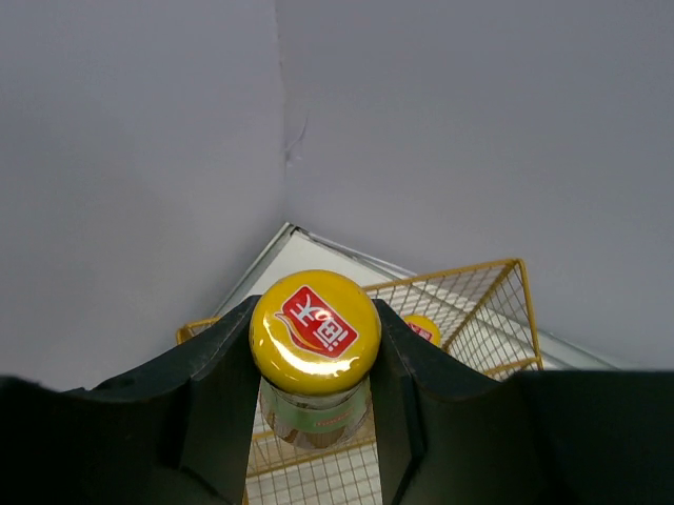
Query: Guess how far the yellow-lidded jar at (314, 323) is from the lens. Give it in meters. Number only.
Result: 0.102
Query: need width of the yellow-lidded jar at (314, 323)
Give it in meters. Number only.
Result: 0.030
